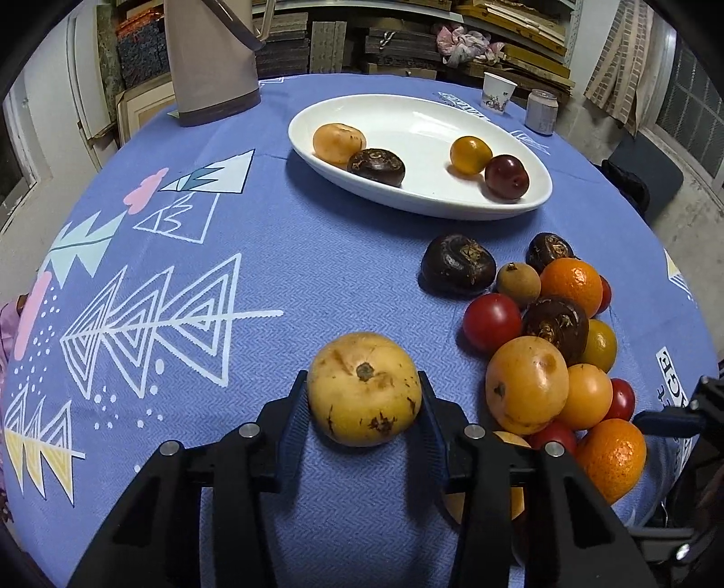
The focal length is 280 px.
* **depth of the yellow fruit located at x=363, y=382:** 0.092 m
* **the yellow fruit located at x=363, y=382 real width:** 0.042 m
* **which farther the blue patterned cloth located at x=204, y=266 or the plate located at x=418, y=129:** The plate
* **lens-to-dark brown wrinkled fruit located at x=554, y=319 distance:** 0.120 m
